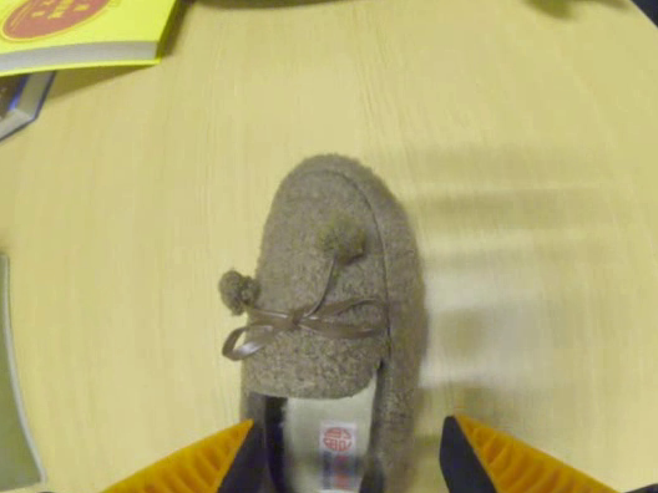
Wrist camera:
Does point x=217, y=421 lie farther from the camera than point x=588, y=59? Return a boolean. False
Can you see whether point x=241, y=69 or point x=147, y=342 is farther from the camera? point x=241, y=69
How far from the camera would you say point x=580, y=305 is? I need it in cm. No need to be exact. 22
Work out how far point x=548, y=39 is from the camera's viewpoint. I need it in cm. No need to be exact. 29
